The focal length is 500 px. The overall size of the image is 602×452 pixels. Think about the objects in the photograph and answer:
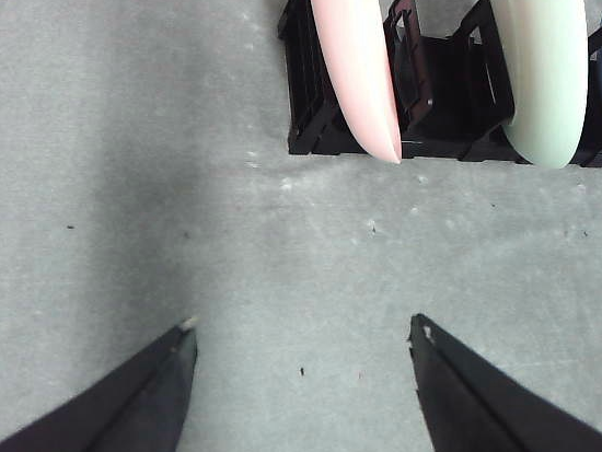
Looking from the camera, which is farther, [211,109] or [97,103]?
[211,109]

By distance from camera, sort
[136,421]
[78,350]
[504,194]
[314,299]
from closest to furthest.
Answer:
[136,421]
[78,350]
[314,299]
[504,194]

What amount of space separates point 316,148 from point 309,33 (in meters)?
0.084

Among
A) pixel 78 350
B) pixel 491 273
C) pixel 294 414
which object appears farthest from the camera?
pixel 491 273

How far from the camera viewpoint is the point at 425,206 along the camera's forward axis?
1.358ft

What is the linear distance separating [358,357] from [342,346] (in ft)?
0.047

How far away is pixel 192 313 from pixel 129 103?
0.158 meters

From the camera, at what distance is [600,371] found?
41.7 centimetres

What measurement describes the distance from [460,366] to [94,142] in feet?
1.034

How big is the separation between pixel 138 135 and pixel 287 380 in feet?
0.660

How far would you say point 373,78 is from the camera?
0.282m

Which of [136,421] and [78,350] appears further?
[78,350]

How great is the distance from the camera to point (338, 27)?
0.273m

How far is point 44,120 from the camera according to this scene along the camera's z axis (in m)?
0.338

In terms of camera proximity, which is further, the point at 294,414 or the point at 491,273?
the point at 491,273

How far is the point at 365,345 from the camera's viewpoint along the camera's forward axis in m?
0.364

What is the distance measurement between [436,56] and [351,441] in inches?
12.96

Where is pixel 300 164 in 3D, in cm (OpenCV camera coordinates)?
(0.0, -4.8, 38.9)

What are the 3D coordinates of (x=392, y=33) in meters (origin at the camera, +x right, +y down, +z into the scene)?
(0.077, -0.162, 0.413)

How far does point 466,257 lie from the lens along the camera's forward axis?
0.411 m

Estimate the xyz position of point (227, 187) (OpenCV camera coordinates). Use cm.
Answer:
(-5.4, -2.8, 36.5)

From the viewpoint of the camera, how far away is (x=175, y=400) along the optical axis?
0.108 m

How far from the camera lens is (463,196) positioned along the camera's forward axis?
42.9 cm
